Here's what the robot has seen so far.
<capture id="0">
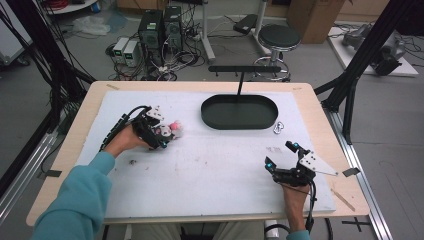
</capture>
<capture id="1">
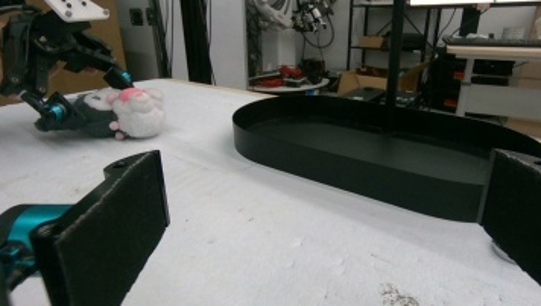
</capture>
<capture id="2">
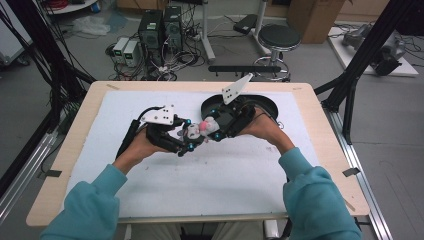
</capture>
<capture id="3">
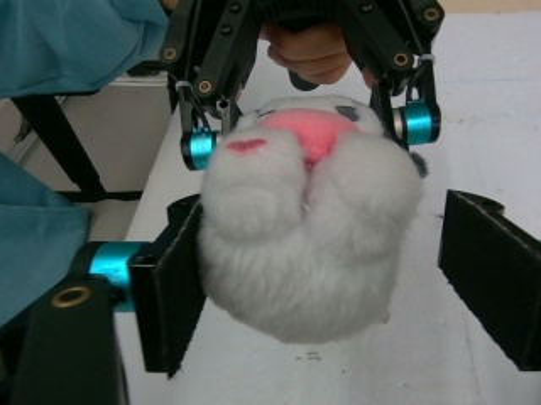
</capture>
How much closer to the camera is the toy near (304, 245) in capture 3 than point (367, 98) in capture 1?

5.4 ft.

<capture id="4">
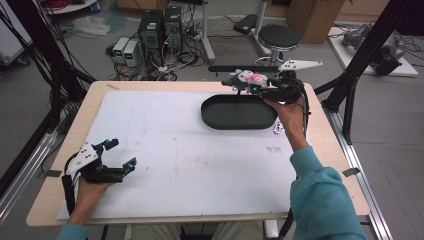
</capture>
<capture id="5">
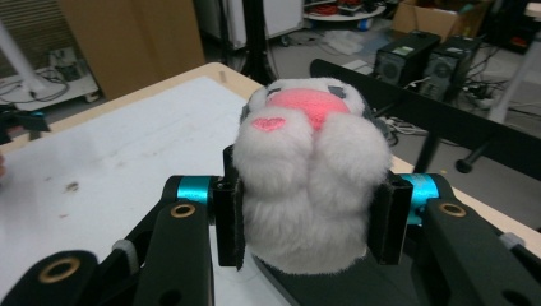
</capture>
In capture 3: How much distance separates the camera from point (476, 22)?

1.4 ft.

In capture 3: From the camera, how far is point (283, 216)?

0.2 ft.

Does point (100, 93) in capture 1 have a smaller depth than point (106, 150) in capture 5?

Yes.

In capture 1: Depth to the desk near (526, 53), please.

3.7 ft.

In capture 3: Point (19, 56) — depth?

1.0 ft.

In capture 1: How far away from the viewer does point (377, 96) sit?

5.8 ft.

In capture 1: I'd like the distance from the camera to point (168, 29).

4.8 ft.

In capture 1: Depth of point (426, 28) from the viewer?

8.7 ft.

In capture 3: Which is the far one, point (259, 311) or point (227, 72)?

Point (227, 72).

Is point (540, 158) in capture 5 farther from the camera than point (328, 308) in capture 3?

Yes.

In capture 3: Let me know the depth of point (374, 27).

0.5 ft.

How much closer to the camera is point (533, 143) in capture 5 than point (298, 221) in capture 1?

0.2 ft.

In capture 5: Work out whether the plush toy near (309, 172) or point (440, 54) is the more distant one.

Point (440, 54).

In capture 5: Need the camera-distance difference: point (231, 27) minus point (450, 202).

6.5 ft.

